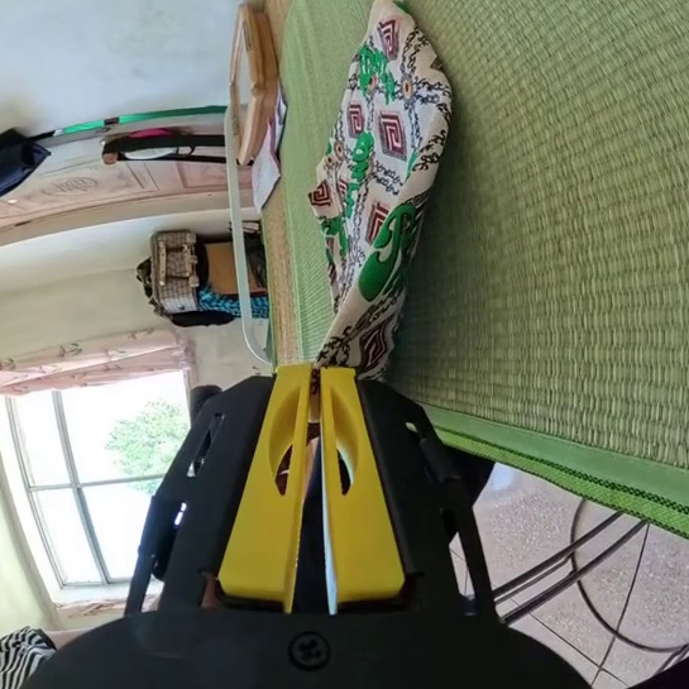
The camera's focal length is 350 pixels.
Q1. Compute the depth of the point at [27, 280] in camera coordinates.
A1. 252 cm

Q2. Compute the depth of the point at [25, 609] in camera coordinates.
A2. 213 cm

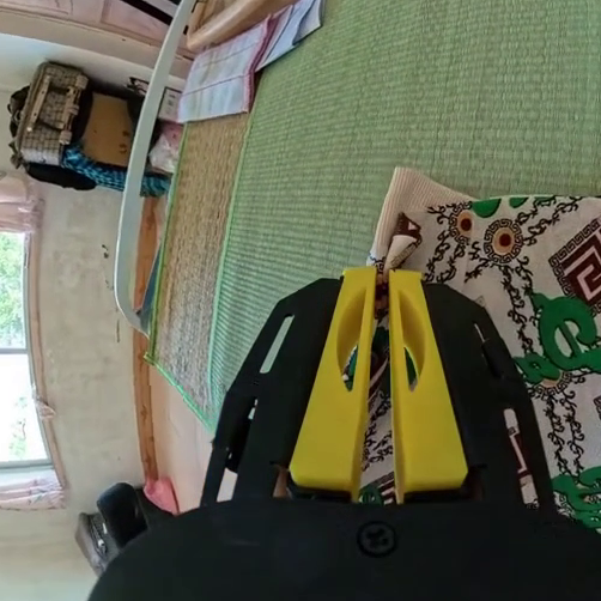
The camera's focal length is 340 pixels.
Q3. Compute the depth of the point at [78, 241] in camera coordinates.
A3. 255 cm

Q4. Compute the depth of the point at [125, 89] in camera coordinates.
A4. 192 cm

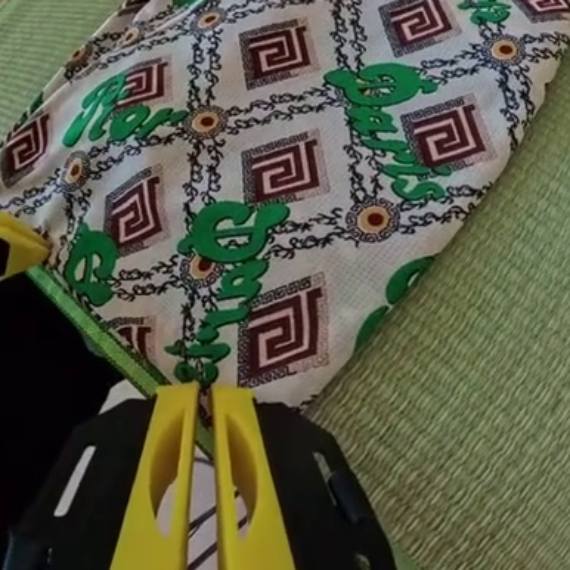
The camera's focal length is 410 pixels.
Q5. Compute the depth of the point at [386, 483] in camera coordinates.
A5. 22 cm

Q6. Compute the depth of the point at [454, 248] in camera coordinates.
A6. 26 cm

